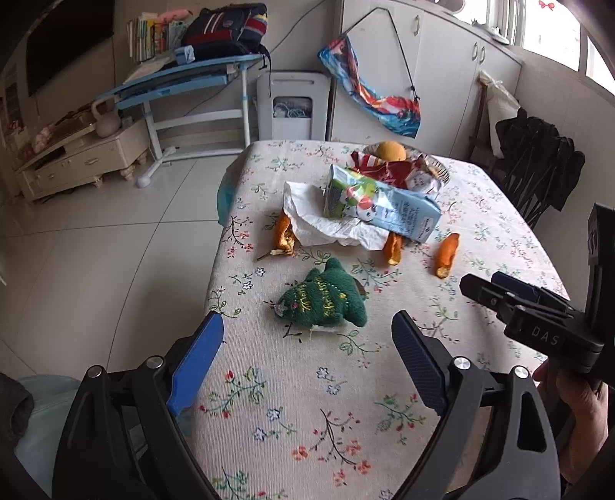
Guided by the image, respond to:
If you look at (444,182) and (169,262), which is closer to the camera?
(444,182)

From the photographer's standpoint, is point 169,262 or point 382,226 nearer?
point 382,226

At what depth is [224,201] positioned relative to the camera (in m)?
0.536

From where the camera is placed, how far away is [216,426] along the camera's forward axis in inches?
4.66

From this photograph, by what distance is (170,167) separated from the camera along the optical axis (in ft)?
3.826

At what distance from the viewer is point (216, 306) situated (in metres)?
0.183

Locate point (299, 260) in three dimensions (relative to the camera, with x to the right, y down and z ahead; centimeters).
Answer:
(-0.6, 1.0, 22.2)

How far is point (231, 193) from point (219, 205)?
7.0cm

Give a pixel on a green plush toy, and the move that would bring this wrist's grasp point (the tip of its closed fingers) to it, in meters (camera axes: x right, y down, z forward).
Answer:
(323, 301), offset (0.013, 0.002, 0.036)

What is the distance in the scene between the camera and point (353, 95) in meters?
0.945

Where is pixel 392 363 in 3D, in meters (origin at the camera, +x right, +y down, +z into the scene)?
(0.067, 0.087, 0.159)

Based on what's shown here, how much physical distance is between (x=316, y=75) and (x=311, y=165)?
91.2 centimetres

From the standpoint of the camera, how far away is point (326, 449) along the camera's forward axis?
11.4cm

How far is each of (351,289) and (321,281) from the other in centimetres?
2.4

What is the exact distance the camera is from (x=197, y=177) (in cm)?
108.9

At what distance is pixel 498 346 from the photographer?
0.529 feet

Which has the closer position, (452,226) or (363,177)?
(363,177)

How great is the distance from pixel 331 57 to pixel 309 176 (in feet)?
3.002
